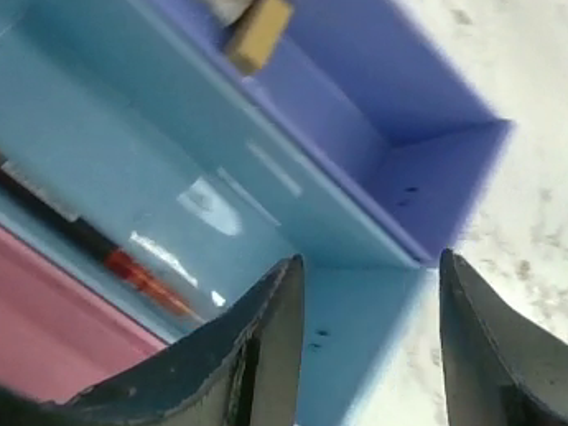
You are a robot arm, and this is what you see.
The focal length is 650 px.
(1) Camera-to-point at 356,46 range?
Solution: ~275mm
(2) Which is at less depth: the point at 290,356 or the point at 506,370?
Solution: the point at 506,370
(3) From this vantage point, how far off is the point at 534,170?
Solution: ~376mm
